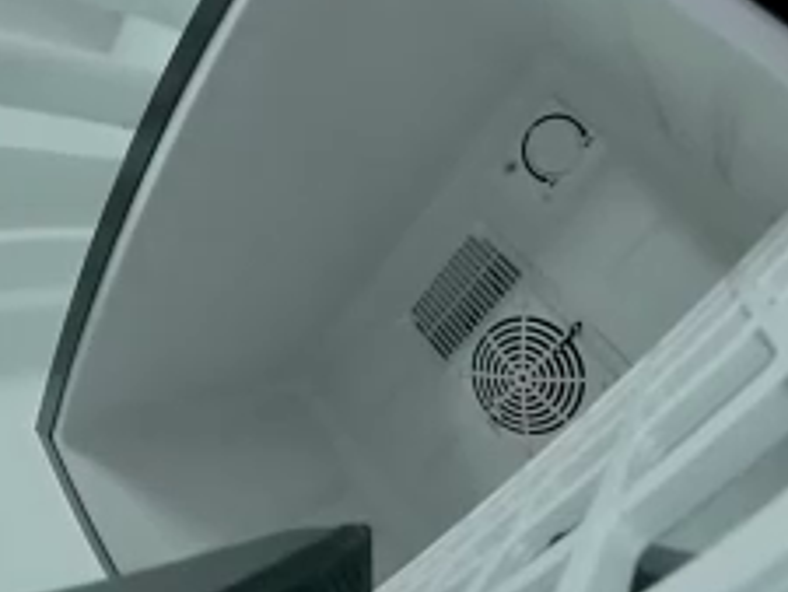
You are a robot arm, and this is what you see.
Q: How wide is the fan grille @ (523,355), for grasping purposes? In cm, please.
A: 7.4cm
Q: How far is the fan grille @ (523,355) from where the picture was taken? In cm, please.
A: 34.3cm
